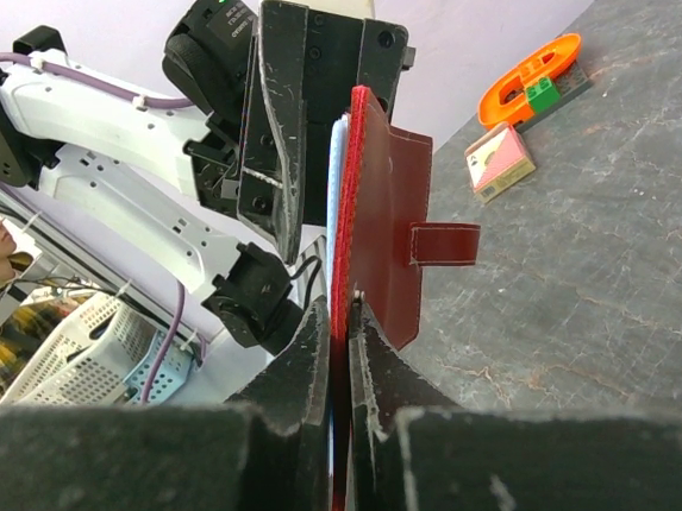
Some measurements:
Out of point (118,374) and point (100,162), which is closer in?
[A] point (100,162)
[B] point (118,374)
A
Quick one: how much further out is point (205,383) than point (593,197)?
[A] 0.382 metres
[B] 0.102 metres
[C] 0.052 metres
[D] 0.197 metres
A
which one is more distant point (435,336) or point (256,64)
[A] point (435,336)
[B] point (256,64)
A
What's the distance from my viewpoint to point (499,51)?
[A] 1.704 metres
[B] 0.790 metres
B
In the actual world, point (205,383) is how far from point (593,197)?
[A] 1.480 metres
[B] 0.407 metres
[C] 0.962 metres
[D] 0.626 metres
D
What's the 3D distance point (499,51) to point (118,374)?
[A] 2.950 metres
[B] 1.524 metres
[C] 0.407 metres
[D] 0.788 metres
D
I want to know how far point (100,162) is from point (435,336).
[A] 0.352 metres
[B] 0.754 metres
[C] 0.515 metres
A
